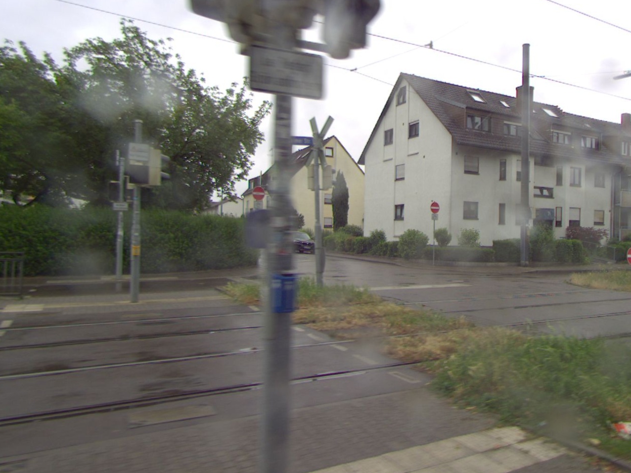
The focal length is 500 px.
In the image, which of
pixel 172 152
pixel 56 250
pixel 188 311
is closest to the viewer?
pixel 188 311

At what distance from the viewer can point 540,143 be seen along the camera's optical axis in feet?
106

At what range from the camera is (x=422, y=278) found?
85.8 feet

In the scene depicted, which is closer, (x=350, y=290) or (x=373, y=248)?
(x=350, y=290)

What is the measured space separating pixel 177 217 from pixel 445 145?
18.0 meters

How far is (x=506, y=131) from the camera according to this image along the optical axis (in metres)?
33.7

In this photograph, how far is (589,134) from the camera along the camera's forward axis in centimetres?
3555

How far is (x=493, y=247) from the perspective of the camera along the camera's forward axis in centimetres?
2558

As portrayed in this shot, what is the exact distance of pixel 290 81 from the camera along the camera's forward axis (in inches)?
99.9

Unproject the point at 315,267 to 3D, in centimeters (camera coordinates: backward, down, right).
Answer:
(-1186, 70, 4)

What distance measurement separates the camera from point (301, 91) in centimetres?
251

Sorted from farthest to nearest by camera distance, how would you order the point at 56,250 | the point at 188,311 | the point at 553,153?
the point at 553,153
the point at 56,250
the point at 188,311

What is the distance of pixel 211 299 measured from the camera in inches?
433

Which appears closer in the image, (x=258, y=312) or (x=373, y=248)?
(x=258, y=312)

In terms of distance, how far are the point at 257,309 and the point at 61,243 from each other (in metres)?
9.55

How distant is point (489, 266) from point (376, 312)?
1723cm

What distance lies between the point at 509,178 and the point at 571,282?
16.4 m

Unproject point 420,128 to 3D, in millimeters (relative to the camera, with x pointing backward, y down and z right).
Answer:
(-32523, -6962, 7031)

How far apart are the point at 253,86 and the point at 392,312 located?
6685 millimetres

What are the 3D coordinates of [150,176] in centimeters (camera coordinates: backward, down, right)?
(-1092, -122, -340)

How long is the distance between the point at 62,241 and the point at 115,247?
1819mm

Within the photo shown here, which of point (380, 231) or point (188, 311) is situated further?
point (380, 231)

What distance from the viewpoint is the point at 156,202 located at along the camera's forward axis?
18.9 meters
